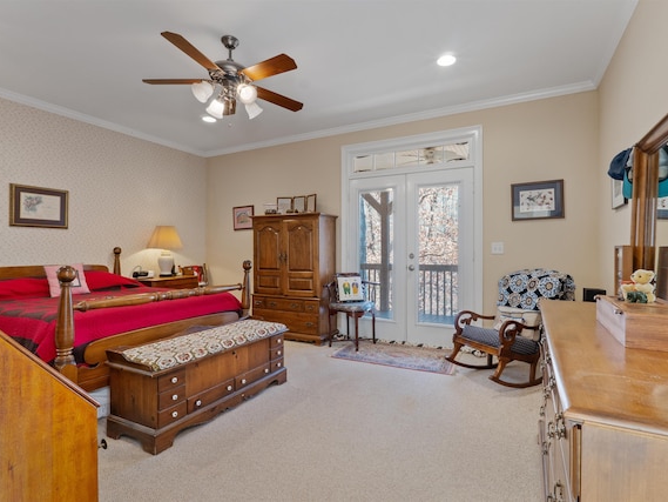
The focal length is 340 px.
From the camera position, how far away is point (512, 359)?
111 inches

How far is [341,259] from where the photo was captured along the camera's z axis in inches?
180

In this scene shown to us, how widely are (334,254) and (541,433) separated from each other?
3141mm

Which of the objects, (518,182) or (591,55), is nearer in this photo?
(591,55)

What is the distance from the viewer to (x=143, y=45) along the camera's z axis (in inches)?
108

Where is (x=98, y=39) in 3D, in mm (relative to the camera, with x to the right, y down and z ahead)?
(-1784, -1604, 2687)

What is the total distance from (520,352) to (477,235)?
138cm

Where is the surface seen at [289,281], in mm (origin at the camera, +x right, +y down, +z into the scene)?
(-563, 391, 4428)

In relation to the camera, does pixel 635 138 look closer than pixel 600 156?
Yes

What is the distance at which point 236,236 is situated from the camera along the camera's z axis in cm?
551

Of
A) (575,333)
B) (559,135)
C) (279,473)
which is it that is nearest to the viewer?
(575,333)

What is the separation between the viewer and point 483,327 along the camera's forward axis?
3.55m

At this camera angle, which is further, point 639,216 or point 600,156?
point 600,156

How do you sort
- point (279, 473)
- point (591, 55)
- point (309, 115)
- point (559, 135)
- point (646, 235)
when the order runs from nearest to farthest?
point (646, 235) < point (279, 473) < point (591, 55) < point (559, 135) < point (309, 115)

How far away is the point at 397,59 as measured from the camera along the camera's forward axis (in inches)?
115

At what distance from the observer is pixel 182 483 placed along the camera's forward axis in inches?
70.2

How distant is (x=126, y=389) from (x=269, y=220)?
274cm

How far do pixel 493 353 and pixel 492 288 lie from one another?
3.34ft

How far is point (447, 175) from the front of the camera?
3.93 m

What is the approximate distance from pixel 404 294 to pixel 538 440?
7.49 ft

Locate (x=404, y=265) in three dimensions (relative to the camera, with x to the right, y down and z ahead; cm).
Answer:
(87, 17, 417)

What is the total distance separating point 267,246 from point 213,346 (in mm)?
2313

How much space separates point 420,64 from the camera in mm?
2971
